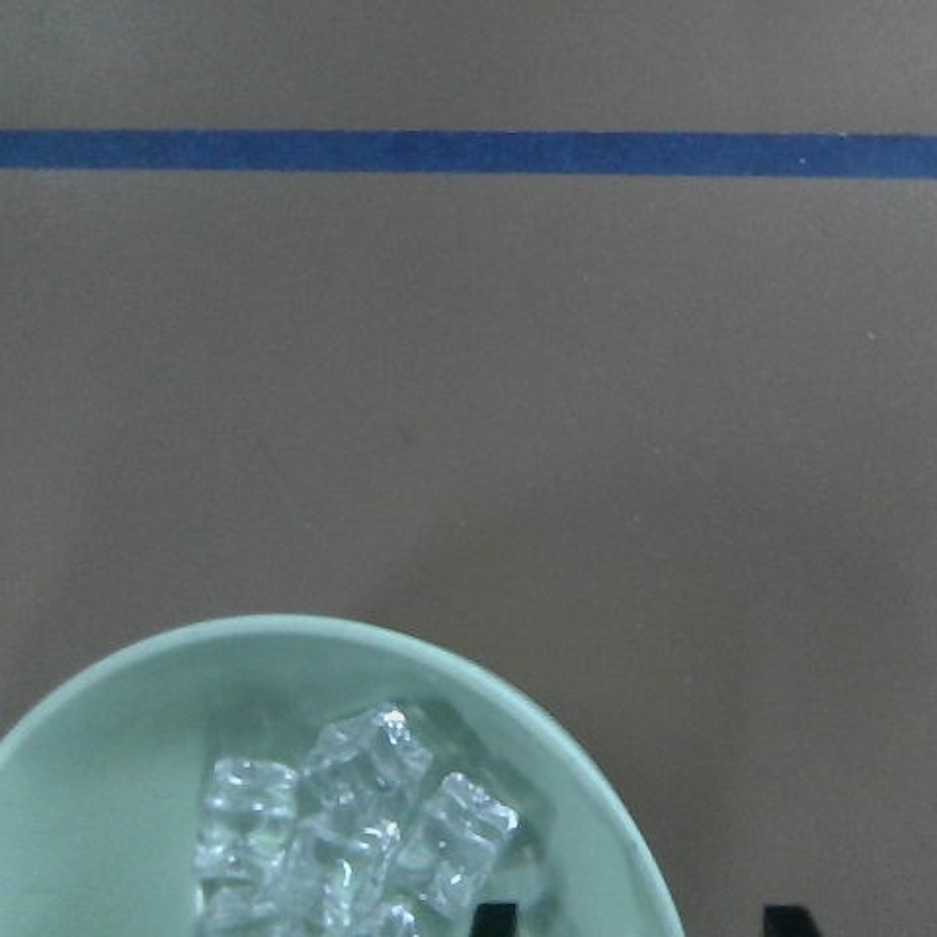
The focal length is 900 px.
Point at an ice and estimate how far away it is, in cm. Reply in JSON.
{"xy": [455, 840], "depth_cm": 18.7}
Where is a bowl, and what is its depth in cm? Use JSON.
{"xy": [65, 840], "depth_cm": 17.1}
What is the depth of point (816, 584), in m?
0.192
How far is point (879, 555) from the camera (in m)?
0.190
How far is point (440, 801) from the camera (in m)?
0.188
